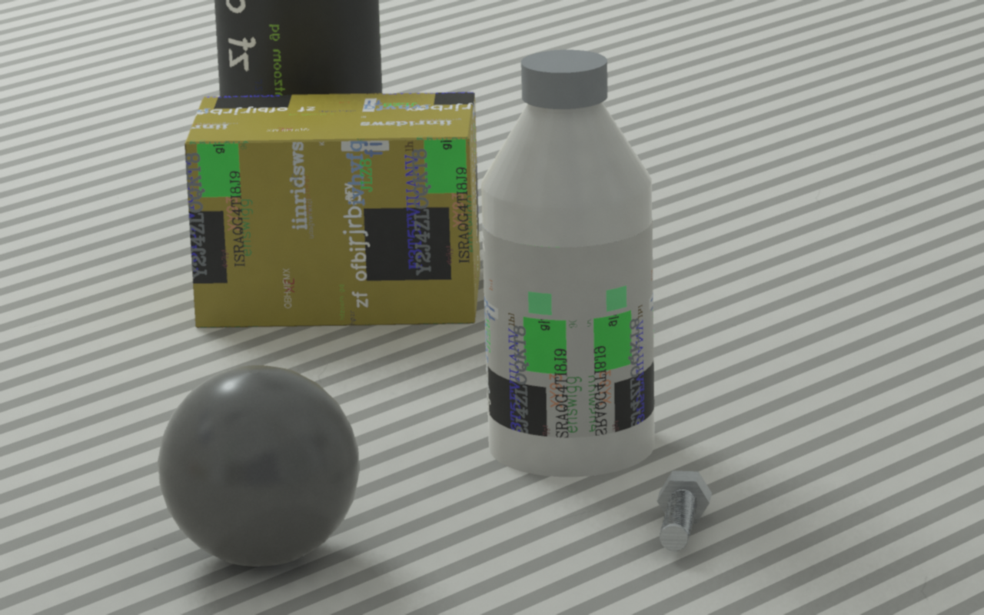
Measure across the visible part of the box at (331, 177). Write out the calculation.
Real size ≈ 9.7 cm
Endpoints: (330, 95), (334, 325)
Size in the image = √((334 − 330)² + (325 − 95)²) = 230 px
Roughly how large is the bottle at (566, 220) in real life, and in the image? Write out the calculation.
Real size ≈ 15.0 cm
Endpoints: (563, 50), (572, 475)
Size in the image = √((572 − 563)² + (475 − 50)²) = 425 px
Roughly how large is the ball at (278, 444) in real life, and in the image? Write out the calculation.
Real size ≈ 6.6 cm
Endpoints: (187, 536), (329, 394)
Size in the image = √((329 − 187)² + (536 − 394)²) = 201 px
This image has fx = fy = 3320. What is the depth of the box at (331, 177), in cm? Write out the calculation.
Depth = focal length × real size ÷ size in the image = 3320 × 9.7 ÷ 230 = 140.0 cm
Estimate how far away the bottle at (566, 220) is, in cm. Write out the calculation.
Depth = focal length × real size ÷ size in the image = 3320 × 15.0 ÷ 425 = 117.2 cm
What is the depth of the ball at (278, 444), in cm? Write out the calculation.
Depth = focal length × real size ÷ size in the image = 3320 × 6.6 ÷ 201 = 109.0 cm
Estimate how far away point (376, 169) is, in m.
1.30
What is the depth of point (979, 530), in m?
1.12
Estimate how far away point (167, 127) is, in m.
1.59
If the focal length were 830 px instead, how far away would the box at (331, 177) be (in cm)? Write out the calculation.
Depth = focal length × real size ÷ size in the image = 830 × 9.7 ÷ 230 = 35.0 cm
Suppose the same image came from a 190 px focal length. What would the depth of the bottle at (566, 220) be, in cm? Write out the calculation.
Depth = focal length × real size ÷ size in the image = 190 × 15.0 ÷ 425 = 6.7 cm
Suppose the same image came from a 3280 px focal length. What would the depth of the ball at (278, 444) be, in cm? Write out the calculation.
Depth = focal length × real size ÷ size in the image = 3280 × 6.6 ÷ 201 = 107.7 cm
